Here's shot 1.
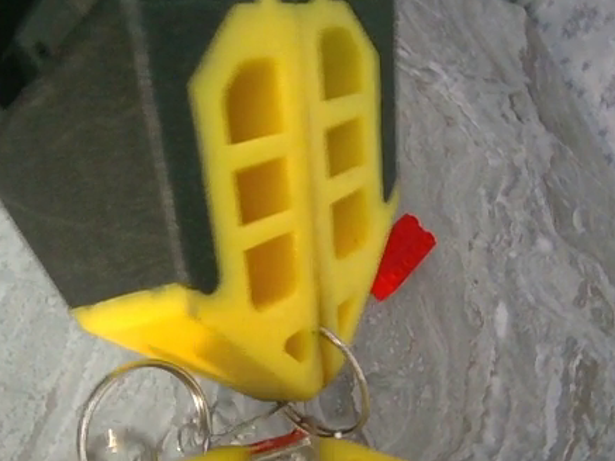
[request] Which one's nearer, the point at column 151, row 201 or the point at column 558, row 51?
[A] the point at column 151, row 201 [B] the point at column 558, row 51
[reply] A
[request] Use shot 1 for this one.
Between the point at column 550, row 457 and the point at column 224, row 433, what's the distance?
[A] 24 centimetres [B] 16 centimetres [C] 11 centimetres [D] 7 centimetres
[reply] A
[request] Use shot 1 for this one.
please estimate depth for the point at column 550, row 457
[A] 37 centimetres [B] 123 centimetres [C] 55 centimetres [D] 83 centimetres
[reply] A
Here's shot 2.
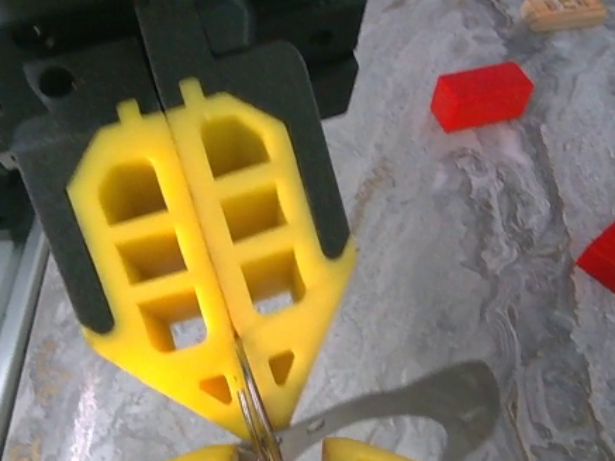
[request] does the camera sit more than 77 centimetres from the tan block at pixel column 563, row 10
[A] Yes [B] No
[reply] B
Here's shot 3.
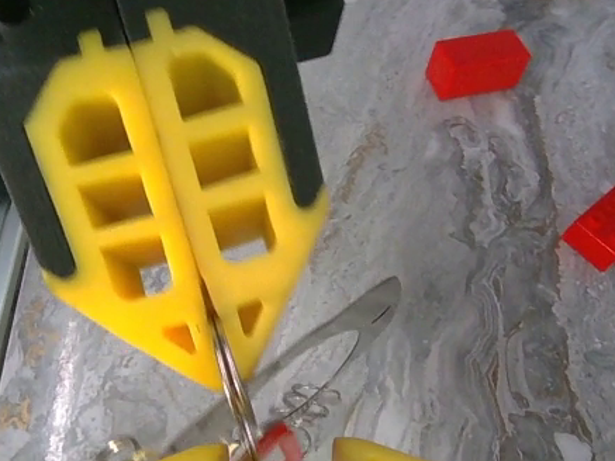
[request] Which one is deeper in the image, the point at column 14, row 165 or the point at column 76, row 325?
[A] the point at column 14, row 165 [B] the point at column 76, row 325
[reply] B
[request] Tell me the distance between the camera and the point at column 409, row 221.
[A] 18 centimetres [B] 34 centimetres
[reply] B
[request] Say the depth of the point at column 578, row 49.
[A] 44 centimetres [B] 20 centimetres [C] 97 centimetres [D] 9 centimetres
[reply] A
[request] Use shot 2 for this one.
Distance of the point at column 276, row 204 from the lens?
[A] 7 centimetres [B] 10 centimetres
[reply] B
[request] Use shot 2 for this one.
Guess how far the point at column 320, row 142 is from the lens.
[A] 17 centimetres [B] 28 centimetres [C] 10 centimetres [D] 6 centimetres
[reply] C
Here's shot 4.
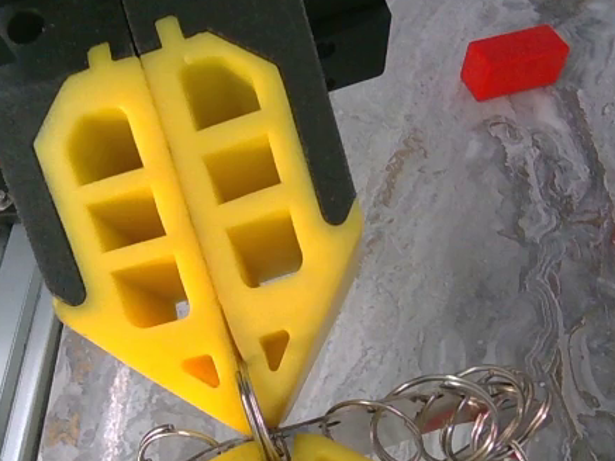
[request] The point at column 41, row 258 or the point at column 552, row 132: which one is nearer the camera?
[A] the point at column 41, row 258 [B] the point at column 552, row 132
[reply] A
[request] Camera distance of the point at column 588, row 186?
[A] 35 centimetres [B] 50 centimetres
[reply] A
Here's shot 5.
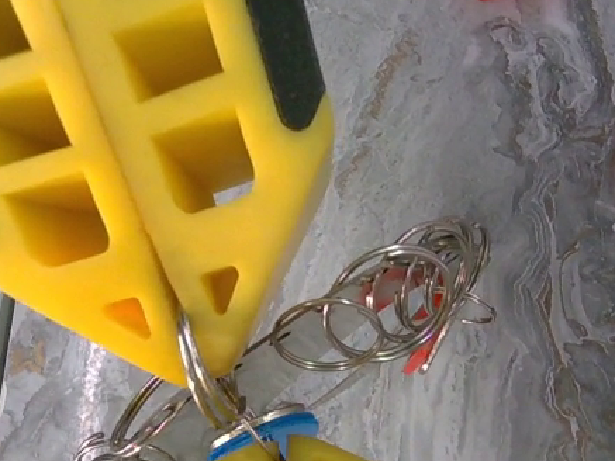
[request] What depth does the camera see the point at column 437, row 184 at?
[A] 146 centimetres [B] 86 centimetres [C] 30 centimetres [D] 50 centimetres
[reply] C
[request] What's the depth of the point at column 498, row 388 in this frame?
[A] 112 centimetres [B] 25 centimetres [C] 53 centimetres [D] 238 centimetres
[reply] B
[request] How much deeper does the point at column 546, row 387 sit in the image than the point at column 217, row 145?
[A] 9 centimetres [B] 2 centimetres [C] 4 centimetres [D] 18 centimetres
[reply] D
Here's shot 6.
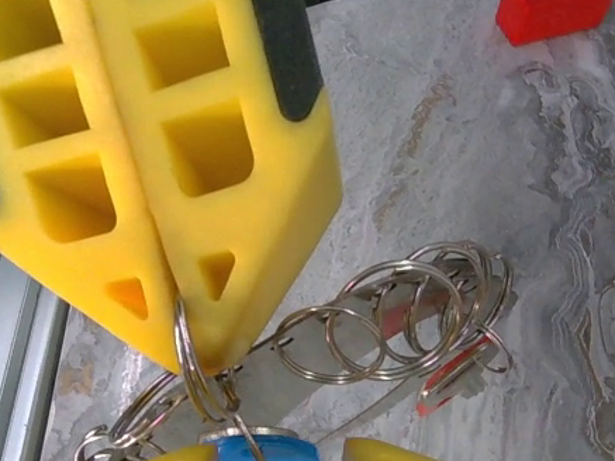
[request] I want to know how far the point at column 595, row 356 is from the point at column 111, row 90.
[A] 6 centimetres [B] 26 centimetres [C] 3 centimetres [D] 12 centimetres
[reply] B
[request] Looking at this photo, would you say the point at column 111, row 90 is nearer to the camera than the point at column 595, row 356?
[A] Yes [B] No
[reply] A
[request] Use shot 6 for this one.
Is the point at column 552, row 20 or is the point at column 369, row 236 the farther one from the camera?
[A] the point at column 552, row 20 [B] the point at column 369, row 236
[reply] A
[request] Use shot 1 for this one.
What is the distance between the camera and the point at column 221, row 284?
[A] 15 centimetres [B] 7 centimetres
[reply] B
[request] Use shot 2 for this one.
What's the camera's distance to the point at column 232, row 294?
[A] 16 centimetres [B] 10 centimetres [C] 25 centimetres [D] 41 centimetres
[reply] B
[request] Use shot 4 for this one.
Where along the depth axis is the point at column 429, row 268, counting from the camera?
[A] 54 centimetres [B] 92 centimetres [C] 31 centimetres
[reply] C
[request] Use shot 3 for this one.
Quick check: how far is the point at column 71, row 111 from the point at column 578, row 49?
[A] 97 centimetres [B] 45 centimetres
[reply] B
